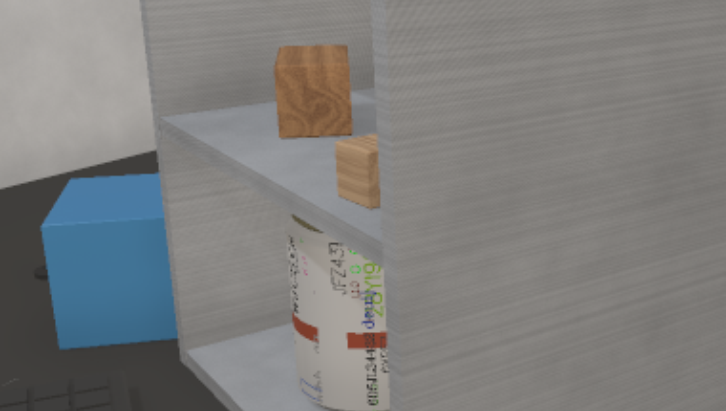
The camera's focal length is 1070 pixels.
1. Where along the depth axis is pixel (111, 4), counting from the camera?
About 1.072 m.
2. Would you say pixel (44, 318) sits under 0.98 m away from the camera? Write 1 for yes and 0 for no.
1
3. Report the depth value at the block located at (314, 90).
About 0.525 m.
4. Where along the depth axis is pixel (312, 302), counting from the camera?
About 0.527 m.
5. depth check: pixel (633, 373) beyond pixel (262, 215)? Write 1 for yes and 0 for no.
0
